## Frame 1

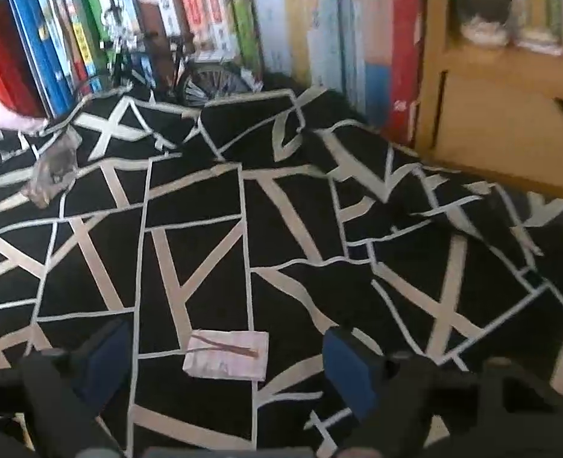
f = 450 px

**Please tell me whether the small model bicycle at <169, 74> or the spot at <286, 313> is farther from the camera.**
The small model bicycle at <169, 74>

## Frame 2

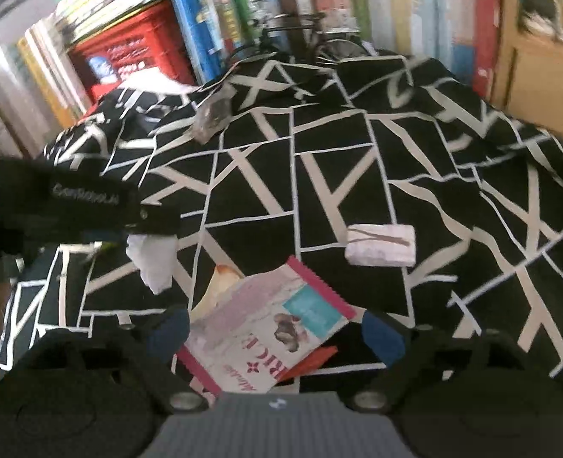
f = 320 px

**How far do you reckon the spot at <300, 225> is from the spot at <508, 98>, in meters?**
Around 0.239 metres

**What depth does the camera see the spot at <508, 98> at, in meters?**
Around 0.228 metres

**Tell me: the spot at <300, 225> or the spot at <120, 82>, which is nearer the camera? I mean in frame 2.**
The spot at <300, 225>

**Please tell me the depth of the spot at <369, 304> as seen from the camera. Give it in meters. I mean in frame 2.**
Around 0.177 metres

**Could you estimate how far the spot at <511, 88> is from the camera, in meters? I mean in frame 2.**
Around 0.218 metres

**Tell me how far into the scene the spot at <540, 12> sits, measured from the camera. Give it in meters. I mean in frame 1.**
Around 0.265 metres

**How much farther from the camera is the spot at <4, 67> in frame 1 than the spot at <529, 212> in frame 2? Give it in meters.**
0.175 metres

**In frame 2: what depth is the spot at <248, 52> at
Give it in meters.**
Around 0.319 metres

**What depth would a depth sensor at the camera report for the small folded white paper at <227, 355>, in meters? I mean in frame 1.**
Around 0.237 metres

